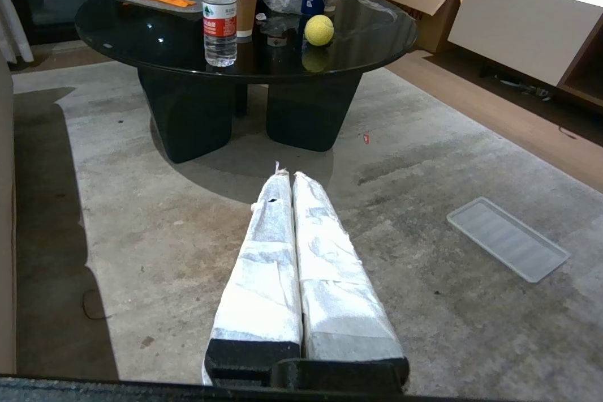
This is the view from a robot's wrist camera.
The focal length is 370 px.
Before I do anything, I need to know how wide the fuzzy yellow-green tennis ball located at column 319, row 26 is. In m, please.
0.06m.
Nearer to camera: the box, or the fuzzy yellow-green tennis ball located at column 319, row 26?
The fuzzy yellow-green tennis ball.
